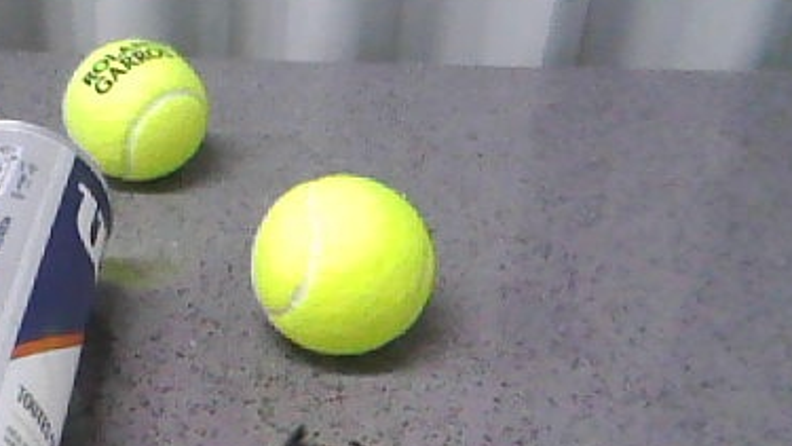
In comparison with the Wilson tennis ball at [136, 102], is the plain yellow-green ball at [343, 250] positioned left or right in the photo? Answer: right
Is the plain yellow-green ball at [343, 250] wider than a width of 1 in? Reply YES or NO. Answer: YES
In this photo, which way must the Wilson tennis ball at [136, 102] travel vertically to reach the plain yellow-green ball at [343, 250]: up or down? Answer: down
